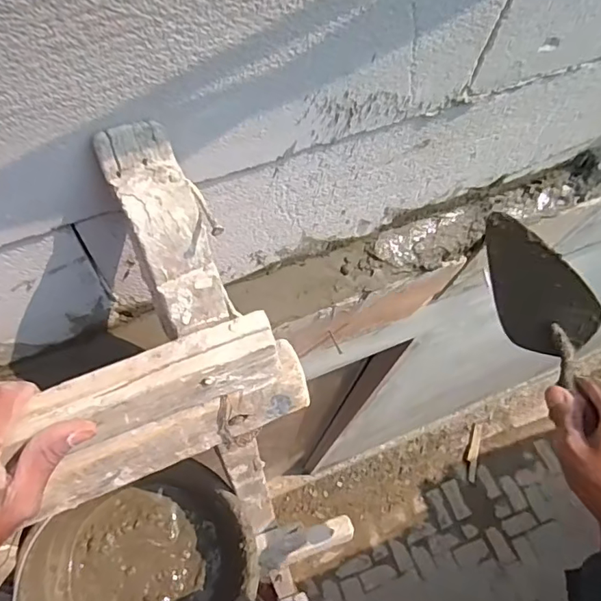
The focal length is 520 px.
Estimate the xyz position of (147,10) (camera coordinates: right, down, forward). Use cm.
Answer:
(-7.0, -13.1, 23.9)

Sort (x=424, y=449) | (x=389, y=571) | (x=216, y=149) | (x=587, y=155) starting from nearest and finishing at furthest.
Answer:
(x=216, y=149), (x=587, y=155), (x=389, y=571), (x=424, y=449)

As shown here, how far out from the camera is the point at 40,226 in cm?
32.9

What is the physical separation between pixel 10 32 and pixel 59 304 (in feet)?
0.79

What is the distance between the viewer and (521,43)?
38.5 centimetres

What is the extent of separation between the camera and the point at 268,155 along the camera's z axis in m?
0.37

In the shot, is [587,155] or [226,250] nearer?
[226,250]

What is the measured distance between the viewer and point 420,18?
0.32 m

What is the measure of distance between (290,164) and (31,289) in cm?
21.7

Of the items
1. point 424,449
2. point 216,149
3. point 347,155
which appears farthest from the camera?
point 424,449

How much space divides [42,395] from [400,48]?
31.7 centimetres

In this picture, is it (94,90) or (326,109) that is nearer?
(94,90)

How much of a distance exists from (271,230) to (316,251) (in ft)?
0.28

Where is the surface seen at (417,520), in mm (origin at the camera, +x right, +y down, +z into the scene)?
(595, 1137, 2629)

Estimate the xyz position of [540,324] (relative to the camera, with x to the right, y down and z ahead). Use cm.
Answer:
(23.6, 2.5, 52.5)

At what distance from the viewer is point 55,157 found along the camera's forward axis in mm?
288

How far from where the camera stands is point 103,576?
59.2 centimetres

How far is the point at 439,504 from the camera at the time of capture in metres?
2.67

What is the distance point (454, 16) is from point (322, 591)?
8.617 ft

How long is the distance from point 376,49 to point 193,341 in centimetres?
21.6

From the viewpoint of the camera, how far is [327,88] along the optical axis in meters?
0.34

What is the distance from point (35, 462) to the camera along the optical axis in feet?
0.99

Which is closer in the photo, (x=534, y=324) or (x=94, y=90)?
(x=94, y=90)
